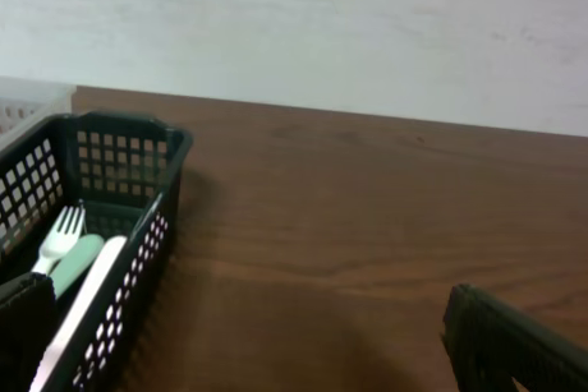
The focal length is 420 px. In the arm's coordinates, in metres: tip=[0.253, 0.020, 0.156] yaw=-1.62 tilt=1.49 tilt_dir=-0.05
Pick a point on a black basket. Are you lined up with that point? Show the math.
Black basket: pixel (99, 160)
Spot straight below the gripper: below the image
Offset right in the image: about -0.130 m
Offset up in the image: about 0.253 m
Image right, in the arm's axes = (cos(yaw), sin(yaw)) = (cos(-1.62), sin(-1.62)) = (-0.049, -0.999)
Image up, in the arm's axes = (-sin(yaw), cos(yaw)) = (0.999, -0.049)
Move = offset right * image right + offset up * image up = -0.130 * (-0.049, -0.999) + 0.253 * (0.999, -0.049) = (0.259, 0.117) m
Goal = tip + move = (0.253, 0.020) + (0.259, 0.117) = (0.512, 0.137) m
Distance to move = sqrt(0.259^2 + 0.117^2) = 0.284 m
Lined up (within 0.02 m)? 0.284 >= 0.02, so no
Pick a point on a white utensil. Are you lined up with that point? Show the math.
White utensil: pixel (67, 227)
Spot straight below the gripper: below the image
Offset right in the image: about -0.147 m
Offset up in the image: about 0.206 m
Image right, in the arm's axes = (cos(yaw), sin(yaw)) = (cos(-1.62), sin(-1.62)) = (-0.049, -0.999)
Image up, in the arm's axes = (-sin(yaw), cos(yaw)) = (0.999, -0.049)
Move = offset right * image right + offset up * image up = -0.147 * (-0.049, -0.999) + 0.206 * (0.999, -0.049) = (0.213, 0.137) m
Goal = tip + move = (0.253, 0.020) + (0.213, 0.137) = (0.466, 0.157) m
Distance to move = sqrt(0.213^2 + 0.137^2) = 0.253 m
Lined up (within 0.02 m)? 0.253 >= 0.02, so no
